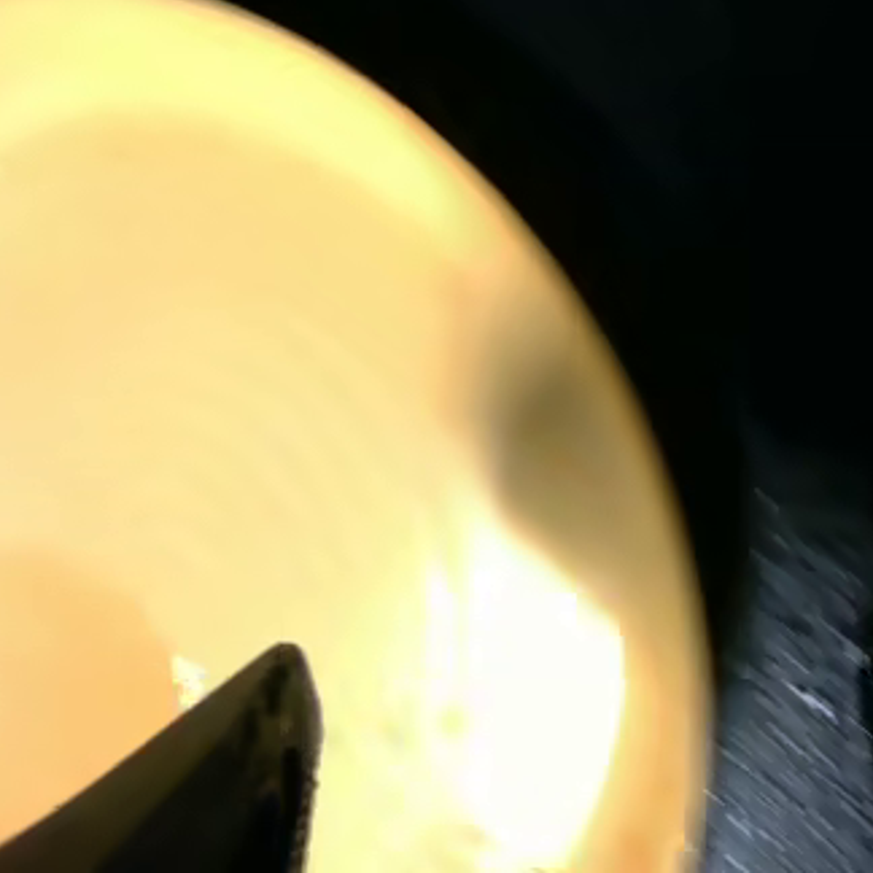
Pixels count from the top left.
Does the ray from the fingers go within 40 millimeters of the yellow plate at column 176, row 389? No
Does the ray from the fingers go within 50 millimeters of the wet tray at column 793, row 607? Yes
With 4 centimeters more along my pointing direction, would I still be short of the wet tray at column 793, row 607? No
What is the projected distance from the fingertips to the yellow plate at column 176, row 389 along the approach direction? Something like 5.3 centimeters.
